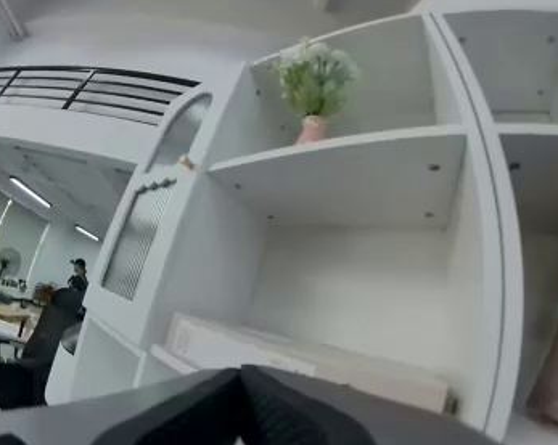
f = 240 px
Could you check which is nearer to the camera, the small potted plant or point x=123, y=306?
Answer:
Point x=123, y=306.
